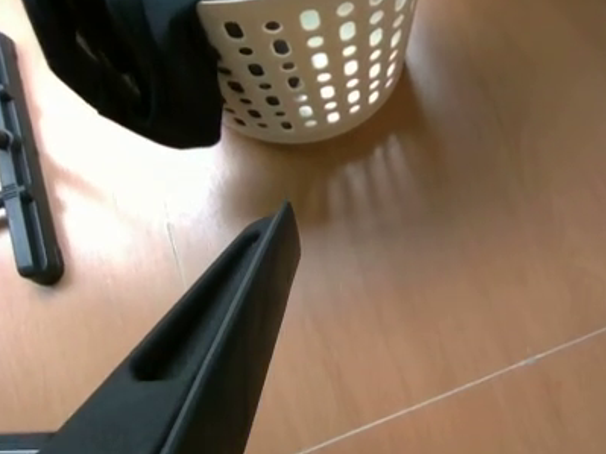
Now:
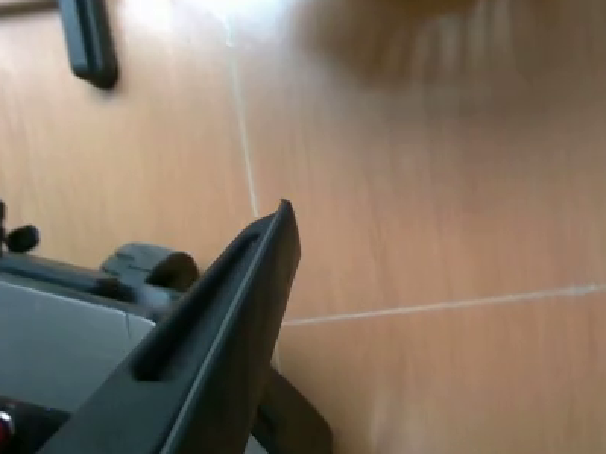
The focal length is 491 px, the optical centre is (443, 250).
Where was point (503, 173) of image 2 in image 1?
[430, 276]
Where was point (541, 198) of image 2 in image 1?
[468, 288]
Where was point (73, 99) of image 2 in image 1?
[17, 300]
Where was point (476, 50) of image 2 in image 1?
[382, 184]
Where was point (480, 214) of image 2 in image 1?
[419, 316]
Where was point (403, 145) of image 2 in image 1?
[337, 272]
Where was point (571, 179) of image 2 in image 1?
[489, 267]
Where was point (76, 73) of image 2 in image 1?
[23, 274]
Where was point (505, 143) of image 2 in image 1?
[424, 250]
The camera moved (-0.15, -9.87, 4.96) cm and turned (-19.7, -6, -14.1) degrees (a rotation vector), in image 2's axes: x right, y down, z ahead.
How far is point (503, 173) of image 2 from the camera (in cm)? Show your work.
In image 1: (430, 276)
Lens distortion: small
Without the rotation = (430, 276) rotated by (19.7, 6, 14.1) degrees = (497, 107)
Shift in y = 107 - 173 = -66 px
Pixels from centre = 107 - 250 = -143 px
Depth = (focal length * move down - pixels from centre * move ahead) / shift = (491 * (-9.87) - (-143) * 4.96) / (-66) = (-4846.17 - (-709.28)) / (-66) = -4136.89 / (-66) = 62.7 cm
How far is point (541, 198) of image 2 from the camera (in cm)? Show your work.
In image 1: (468, 288)
Lens distortion: small
Without the rotation = (468, 288) rotated by (19.7, 6, 14.1) degrees = (533, 129)
Shift in y = 129 - 198 = -69 px
Pixels from centre = 129 - 250 = -121 px
Depth = (focal length * move down - pixels from centre * move ahead) / shift = (491 * (-9.87) - (-121) * 4.96) / (-69) = (-4846.17 - (-600.16)) / (-69) = -4246.01 / (-69) = 61.5 cm
